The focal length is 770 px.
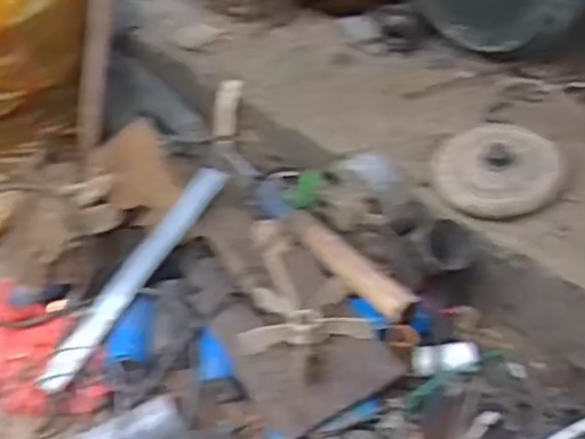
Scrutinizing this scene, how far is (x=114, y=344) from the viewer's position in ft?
3.097

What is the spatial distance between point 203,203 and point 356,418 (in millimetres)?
376

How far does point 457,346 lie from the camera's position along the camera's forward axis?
2.812 feet

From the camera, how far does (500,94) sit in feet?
3.201

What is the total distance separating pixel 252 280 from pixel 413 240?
0.206 meters

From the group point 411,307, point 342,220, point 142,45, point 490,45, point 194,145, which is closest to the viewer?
point 411,307

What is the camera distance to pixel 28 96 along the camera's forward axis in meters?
1.068

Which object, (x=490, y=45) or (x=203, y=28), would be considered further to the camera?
(x=203, y=28)

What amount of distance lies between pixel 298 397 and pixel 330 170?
301 millimetres

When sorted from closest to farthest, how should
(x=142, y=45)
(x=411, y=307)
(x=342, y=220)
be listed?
(x=411, y=307) → (x=342, y=220) → (x=142, y=45)

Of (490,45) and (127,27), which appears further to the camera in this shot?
(127,27)

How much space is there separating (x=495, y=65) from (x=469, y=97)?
0.331 ft

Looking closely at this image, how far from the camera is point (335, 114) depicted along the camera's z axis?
104.3cm

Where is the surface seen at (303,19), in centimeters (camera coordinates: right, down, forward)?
(1.9, -31.5, 124.6)

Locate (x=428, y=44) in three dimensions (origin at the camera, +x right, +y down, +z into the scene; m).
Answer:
(0.194, -0.249, 1.110)

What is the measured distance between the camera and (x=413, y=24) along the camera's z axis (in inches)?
43.02

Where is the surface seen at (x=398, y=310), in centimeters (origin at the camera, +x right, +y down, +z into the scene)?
(11.7, 10.0, 84.3)

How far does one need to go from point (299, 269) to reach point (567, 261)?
1.040 ft

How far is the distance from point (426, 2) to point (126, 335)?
59.3 cm

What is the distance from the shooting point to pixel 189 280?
1.005 meters

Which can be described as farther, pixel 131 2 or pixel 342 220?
pixel 131 2

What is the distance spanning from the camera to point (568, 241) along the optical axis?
2.706ft

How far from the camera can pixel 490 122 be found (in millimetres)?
974
